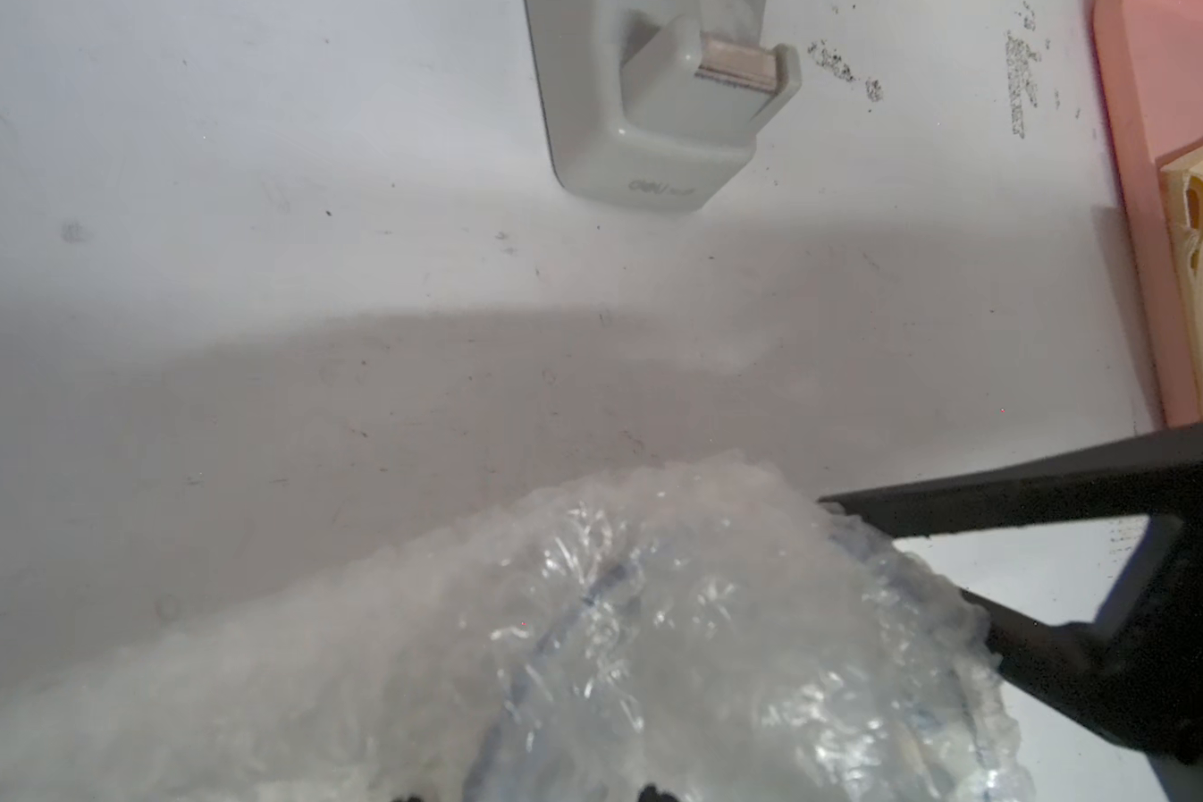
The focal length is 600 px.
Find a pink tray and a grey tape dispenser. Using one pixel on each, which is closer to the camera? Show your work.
Pink tray: at (1179, 97), depth ≈ 33.1 cm
Grey tape dispenser: at (650, 117), depth ≈ 13.7 cm
Depths: 13.7 < 33.1
Closer to the camera: grey tape dispenser
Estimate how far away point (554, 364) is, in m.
0.152
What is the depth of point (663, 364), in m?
0.167
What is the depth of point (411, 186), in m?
0.140
